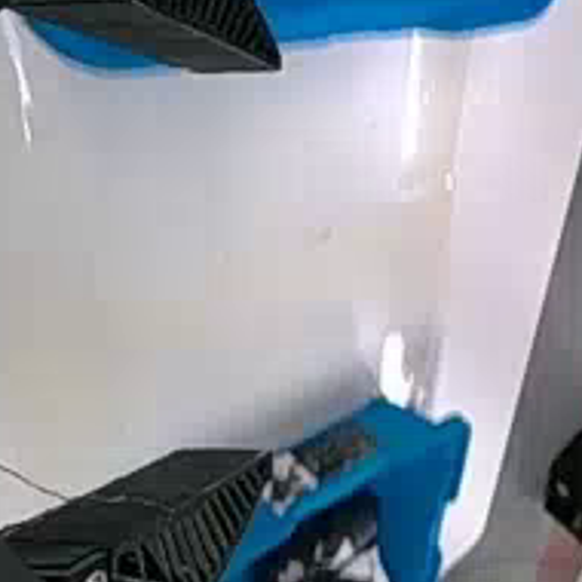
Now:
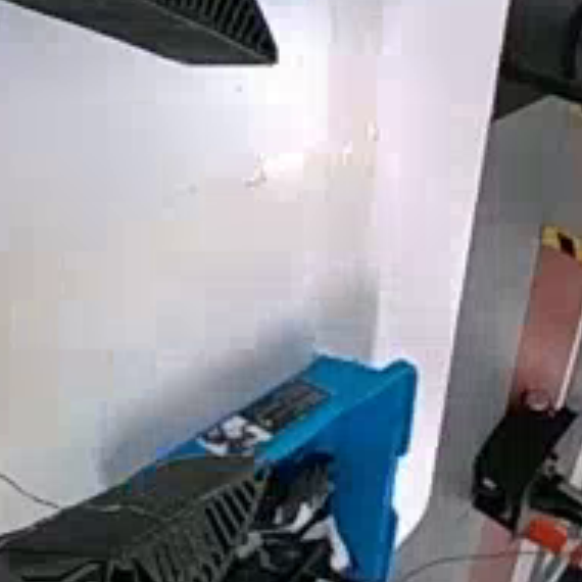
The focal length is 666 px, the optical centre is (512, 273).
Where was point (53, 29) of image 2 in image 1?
[126, 105]
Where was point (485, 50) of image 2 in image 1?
[578, 101]
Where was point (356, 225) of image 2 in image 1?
[425, 274]
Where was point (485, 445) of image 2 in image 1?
[564, 450]
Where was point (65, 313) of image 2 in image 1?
[125, 361]
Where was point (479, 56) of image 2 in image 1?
[571, 107]
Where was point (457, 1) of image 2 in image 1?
[550, 55]
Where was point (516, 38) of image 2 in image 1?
out of view
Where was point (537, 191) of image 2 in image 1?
out of view
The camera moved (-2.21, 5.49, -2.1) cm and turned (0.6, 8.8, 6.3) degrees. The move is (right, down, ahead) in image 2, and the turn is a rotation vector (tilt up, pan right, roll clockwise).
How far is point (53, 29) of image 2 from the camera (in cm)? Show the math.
Same point in image 1: (126, 105)
Lens distortion: too large to triangulate
Depth by eye ≈ 28.1 cm
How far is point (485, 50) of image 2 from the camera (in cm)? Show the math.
Same point in image 1: (578, 101)
Lens distortion: small
Corrected for the turn = (578, 101) rotated by (-0.6, -8.8, -6.3) degrees = (457, 108)
Disparity in y = 108 - 50 = 58 px
Pixels from centre = 108 - 273 = -165 px
Depth = (focal length × move down - pixels from centre × move ahead) / disparity = (666 × 5.49 - (-165) × (-2.1)) / 58 = (3656.34 - 346.5) / 58 = 3309.84 / 58 = 57.1 cm
